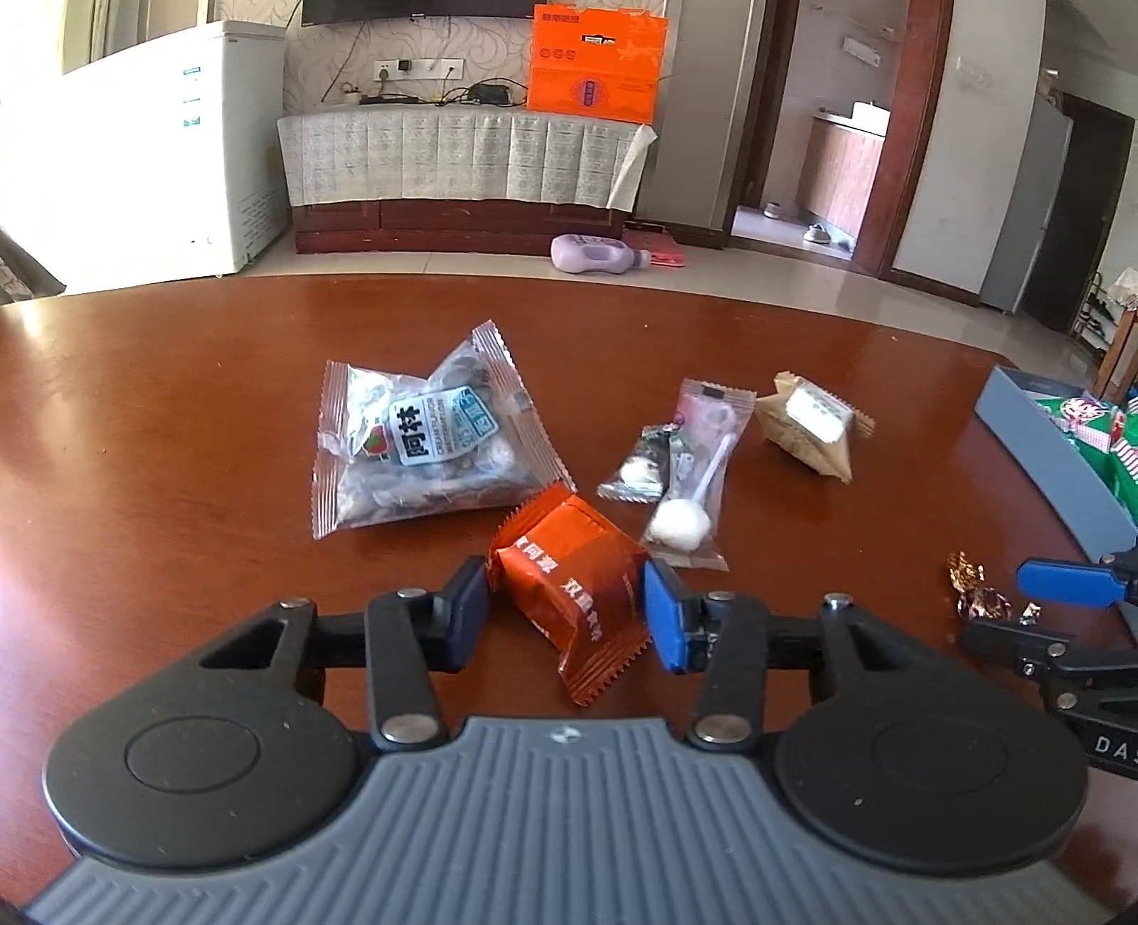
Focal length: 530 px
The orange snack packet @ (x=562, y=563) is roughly 37mm across.
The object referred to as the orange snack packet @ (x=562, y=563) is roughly 55mm long.
